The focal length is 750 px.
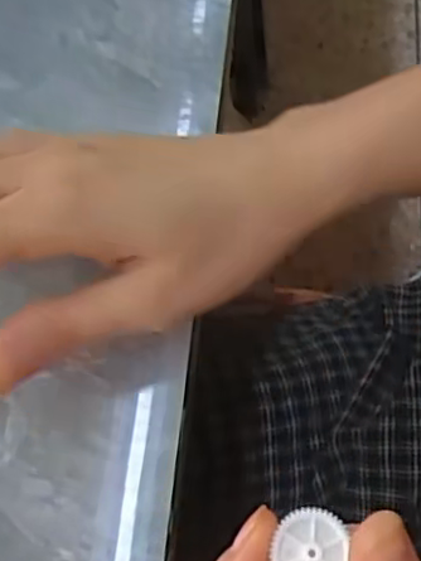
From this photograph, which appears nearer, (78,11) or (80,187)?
(80,187)

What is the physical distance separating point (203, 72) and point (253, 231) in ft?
0.389

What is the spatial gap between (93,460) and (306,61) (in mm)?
1107

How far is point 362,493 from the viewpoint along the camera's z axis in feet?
1.161

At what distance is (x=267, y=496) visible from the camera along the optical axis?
362 mm

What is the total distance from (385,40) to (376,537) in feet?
3.983

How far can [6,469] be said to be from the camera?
0.278 metres

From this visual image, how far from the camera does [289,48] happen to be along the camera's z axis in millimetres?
1268

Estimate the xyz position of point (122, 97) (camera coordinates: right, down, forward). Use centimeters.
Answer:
(-3.9, -8.1, 33.2)

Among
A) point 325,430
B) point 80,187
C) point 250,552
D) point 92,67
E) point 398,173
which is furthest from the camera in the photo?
point 325,430

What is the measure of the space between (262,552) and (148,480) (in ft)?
0.233

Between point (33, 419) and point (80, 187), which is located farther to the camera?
point (33, 419)

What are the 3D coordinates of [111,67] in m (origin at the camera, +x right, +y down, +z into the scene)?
(-0.045, -0.096, 0.338)

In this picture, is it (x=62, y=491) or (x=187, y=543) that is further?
(x=187, y=543)

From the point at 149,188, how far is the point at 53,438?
3.86 inches

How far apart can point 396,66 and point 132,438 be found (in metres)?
1.141

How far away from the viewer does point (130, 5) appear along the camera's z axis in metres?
0.351

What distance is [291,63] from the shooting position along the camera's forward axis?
1.263 m

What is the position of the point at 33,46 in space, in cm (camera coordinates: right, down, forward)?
(-8.2, -10.9, 34.9)

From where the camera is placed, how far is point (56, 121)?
13.08 inches

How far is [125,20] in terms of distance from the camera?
1.143 feet

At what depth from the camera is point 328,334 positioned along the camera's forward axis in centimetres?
40.4

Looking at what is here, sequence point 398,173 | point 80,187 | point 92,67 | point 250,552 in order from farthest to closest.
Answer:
1. point 92,67
2. point 398,173
3. point 80,187
4. point 250,552
